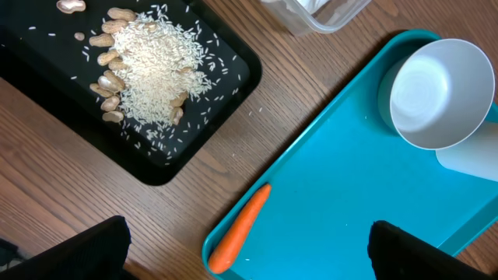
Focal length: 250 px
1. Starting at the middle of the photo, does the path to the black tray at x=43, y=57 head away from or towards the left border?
Towards.
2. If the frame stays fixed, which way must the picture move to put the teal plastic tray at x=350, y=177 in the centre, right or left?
Left.
